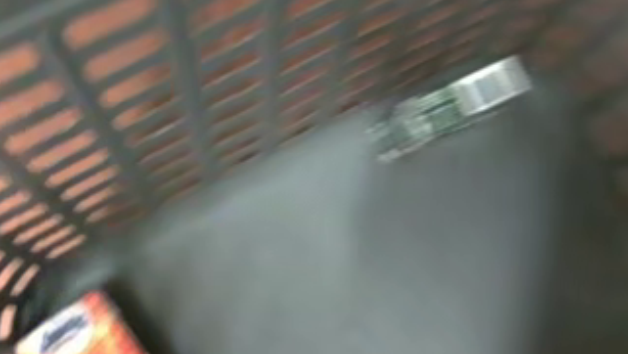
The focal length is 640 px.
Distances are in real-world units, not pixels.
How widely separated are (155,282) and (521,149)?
0.767 ft

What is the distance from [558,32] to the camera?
1.220 feet

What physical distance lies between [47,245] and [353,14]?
19.3 cm

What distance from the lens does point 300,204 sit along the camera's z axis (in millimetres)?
381

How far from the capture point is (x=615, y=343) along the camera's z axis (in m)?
0.38

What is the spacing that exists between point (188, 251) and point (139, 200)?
53 mm

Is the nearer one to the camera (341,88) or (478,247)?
(341,88)

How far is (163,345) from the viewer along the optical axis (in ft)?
1.16

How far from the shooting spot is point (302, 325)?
0.37 metres

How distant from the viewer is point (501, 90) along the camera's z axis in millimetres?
345

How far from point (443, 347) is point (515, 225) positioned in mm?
84

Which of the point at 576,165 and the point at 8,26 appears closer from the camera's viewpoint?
the point at 8,26

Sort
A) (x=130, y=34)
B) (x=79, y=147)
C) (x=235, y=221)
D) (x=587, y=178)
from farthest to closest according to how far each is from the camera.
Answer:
(x=587, y=178), (x=235, y=221), (x=79, y=147), (x=130, y=34)

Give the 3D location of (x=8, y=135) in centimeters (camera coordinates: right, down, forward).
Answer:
(-10.2, -1.4, 20.3)

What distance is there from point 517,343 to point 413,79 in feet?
0.53

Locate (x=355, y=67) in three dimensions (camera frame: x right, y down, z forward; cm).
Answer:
(1.9, -5.3, 31.6)

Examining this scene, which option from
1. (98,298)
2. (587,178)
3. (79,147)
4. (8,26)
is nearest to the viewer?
(8,26)

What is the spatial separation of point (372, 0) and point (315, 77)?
53 millimetres

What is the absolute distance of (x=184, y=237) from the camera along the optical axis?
369 mm

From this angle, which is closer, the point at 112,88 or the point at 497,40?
the point at 112,88

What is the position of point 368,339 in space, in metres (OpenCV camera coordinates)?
(0.030, 0.094, 0.368)

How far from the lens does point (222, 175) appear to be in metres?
0.36

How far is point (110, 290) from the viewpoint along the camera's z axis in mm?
358
